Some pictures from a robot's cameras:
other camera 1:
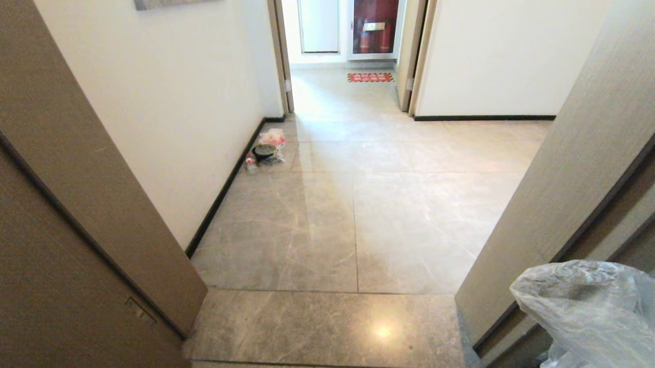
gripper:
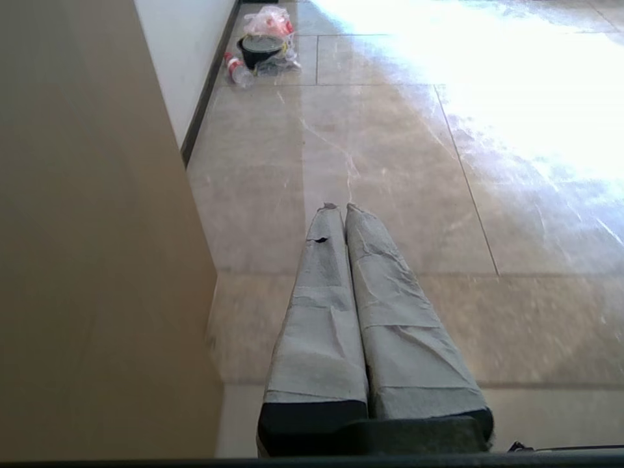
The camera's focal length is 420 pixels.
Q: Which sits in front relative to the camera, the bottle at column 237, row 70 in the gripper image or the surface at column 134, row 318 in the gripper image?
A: The surface at column 134, row 318 in the gripper image
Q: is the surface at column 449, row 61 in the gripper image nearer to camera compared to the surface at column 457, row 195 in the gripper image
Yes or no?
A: No
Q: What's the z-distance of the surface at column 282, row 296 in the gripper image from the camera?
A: About 88.0 cm
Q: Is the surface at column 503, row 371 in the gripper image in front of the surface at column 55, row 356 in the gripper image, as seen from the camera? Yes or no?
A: No
